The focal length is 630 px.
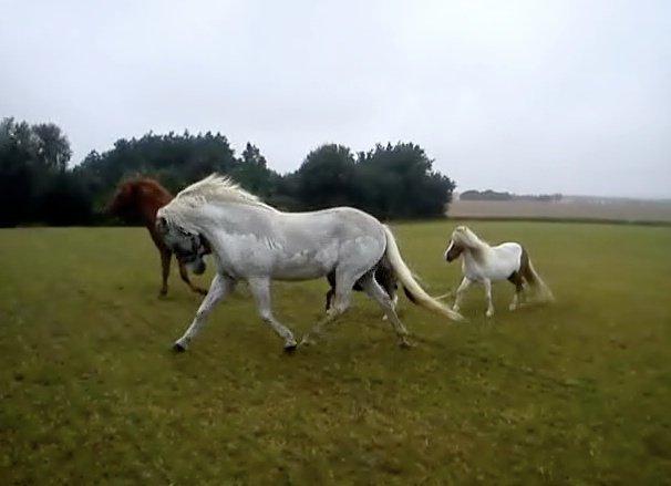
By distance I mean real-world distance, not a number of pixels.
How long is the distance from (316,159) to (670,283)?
1447 cm

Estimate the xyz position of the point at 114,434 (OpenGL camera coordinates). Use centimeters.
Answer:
(-178, -154, -504)

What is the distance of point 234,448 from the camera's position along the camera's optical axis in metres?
4.86

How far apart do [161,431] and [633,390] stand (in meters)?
4.54

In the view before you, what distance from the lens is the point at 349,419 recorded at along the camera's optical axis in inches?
214

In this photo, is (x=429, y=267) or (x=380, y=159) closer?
(x=429, y=267)

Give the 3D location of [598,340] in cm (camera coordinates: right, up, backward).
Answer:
(338, -125, -805)

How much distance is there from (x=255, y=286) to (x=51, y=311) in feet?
13.7

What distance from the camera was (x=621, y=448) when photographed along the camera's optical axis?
5.02 metres

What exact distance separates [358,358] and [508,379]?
1.66 meters

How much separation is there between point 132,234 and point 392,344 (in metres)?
20.3

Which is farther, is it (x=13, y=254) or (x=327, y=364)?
(x=13, y=254)

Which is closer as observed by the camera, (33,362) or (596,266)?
(33,362)

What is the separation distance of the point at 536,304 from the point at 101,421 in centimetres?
726

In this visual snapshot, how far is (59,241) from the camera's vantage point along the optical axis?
21016mm

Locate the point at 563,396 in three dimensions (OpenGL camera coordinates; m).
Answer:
(2.21, -1.49, -6.07)

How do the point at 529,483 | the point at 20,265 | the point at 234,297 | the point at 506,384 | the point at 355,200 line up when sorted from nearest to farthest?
the point at 529,483 < the point at 506,384 < the point at 234,297 < the point at 20,265 < the point at 355,200

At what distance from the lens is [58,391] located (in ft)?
19.4

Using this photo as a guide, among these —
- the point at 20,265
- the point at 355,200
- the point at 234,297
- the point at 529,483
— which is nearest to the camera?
the point at 529,483

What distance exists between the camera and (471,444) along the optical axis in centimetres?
504

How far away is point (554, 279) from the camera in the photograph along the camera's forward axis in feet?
44.1

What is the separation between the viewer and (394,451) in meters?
4.90

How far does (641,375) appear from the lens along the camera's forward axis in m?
6.69
